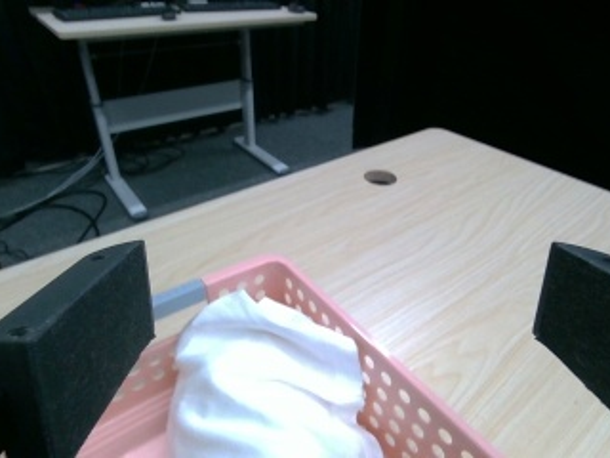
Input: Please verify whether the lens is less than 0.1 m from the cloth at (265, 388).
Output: No.
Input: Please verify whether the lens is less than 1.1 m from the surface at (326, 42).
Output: No.
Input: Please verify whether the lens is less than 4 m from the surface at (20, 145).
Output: Yes.
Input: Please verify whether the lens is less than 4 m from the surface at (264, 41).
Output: Yes.
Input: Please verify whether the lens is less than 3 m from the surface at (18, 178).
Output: Yes.
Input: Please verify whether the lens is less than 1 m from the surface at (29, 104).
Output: No.
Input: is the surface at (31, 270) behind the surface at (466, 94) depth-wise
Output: No.
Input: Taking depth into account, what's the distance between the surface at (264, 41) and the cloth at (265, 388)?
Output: It comes to 2.53 m.
